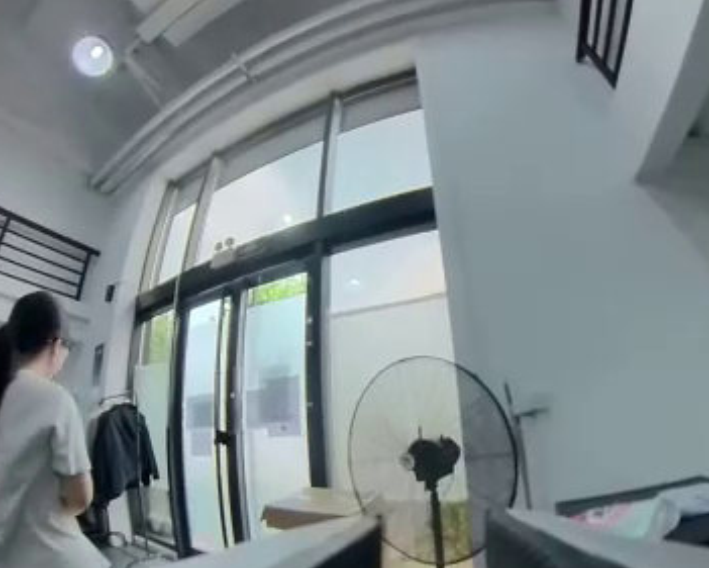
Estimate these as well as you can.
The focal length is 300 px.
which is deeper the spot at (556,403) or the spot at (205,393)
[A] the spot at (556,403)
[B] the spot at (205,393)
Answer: [B] the spot at (205,393)
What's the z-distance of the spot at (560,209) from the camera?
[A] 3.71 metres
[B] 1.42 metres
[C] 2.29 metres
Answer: [B] 1.42 metres
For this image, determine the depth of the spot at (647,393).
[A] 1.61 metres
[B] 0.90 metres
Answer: [B] 0.90 metres
